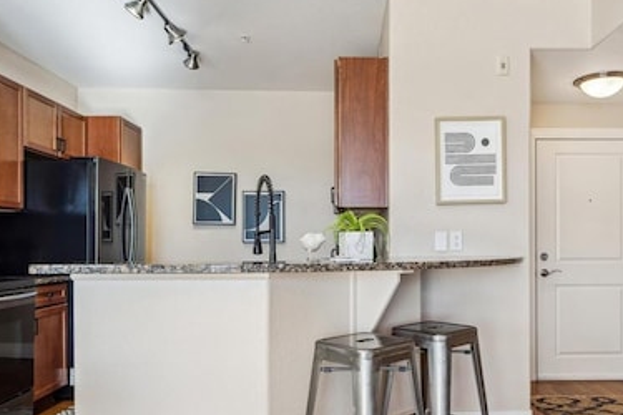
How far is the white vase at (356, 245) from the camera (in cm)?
262.1
